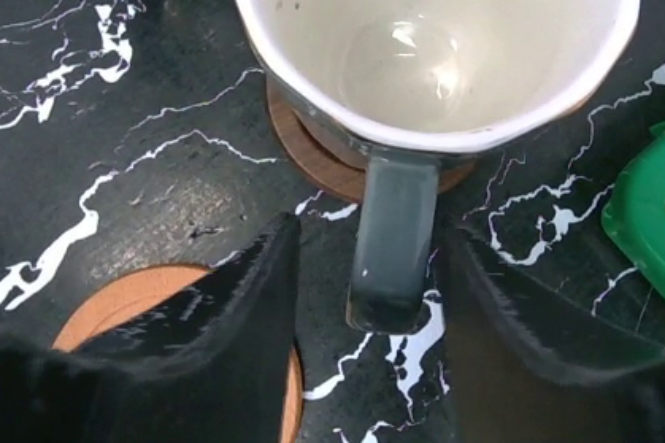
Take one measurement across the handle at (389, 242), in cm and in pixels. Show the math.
Actual size ~ 1.5 cm
Edges: (358, 238), (429, 248)
Size in pixels = sqrt((429 - 358)**2 + (248 - 238)**2) = 72 px
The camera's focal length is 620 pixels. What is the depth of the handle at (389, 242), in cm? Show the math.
Depth = focal length * actual size / size in pixels = 620 * 1.5 / 72 = 12.9 cm
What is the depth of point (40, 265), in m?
0.224
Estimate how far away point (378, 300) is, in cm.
12.7
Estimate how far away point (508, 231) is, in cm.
23.0
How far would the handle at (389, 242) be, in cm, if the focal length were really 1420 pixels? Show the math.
Depth = focal length * actual size / size in pixels = 1420 * 1.5 / 72 = 29.6 cm
